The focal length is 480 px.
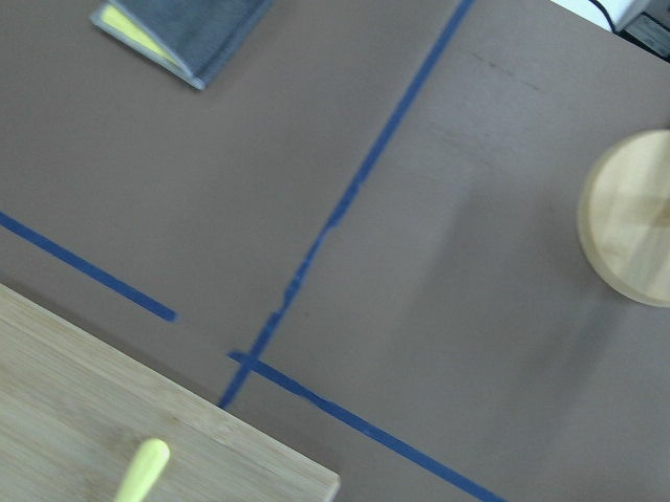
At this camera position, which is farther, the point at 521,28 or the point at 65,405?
the point at 521,28

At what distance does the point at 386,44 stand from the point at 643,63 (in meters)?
0.218

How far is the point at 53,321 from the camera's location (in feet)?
1.223

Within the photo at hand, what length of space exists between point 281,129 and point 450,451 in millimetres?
294

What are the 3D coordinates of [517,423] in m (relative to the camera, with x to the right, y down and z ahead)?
(0.147, 0.139, 0.391)

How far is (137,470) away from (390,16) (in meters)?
0.412

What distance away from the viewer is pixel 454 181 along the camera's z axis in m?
0.400

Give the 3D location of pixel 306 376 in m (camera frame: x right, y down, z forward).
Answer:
(-0.023, 0.101, 0.389)

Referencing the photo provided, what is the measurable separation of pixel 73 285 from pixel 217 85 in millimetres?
199

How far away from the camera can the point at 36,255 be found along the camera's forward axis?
0.389 metres

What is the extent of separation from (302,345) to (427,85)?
0.238m

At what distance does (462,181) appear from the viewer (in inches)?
15.73

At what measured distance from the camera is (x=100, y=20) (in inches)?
15.68

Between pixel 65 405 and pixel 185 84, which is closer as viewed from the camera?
pixel 65 405

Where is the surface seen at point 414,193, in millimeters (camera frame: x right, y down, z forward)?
(66, -48, 399)

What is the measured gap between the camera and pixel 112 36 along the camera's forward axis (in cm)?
39.9

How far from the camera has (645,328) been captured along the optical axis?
39.8 cm

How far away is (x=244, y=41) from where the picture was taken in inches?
15.87

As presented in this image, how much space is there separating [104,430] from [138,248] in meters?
0.141

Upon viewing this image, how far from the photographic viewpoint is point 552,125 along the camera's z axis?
394 mm
